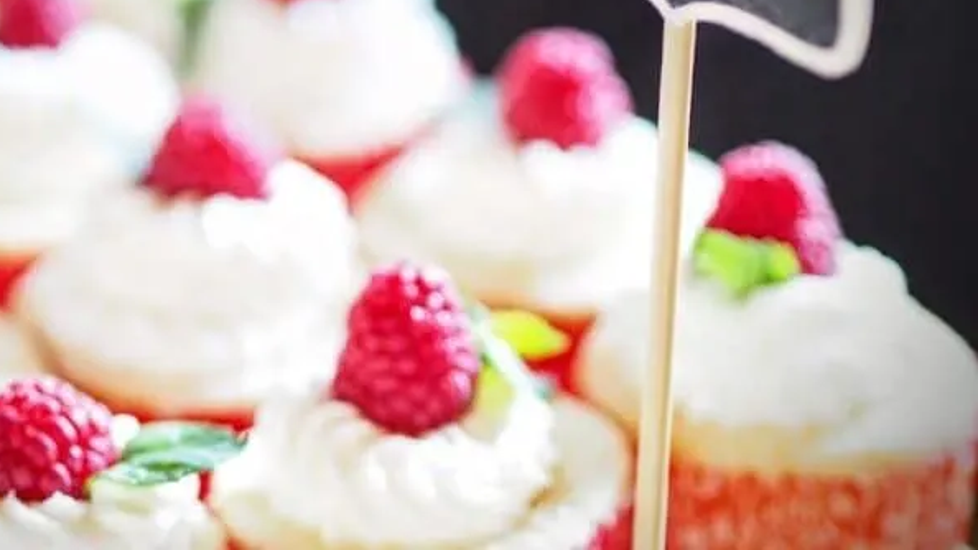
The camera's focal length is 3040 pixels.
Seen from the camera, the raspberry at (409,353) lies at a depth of 43.6 cm.
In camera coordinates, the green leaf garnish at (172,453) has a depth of 44.7 cm.
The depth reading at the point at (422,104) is 55.3 cm.
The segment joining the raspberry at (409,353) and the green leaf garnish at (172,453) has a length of 4.0 cm.
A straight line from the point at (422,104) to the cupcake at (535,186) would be 5.6 cm long.
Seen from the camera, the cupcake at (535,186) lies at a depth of 50.2 cm.
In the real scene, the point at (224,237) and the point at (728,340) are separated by 8.4 cm, point to point.
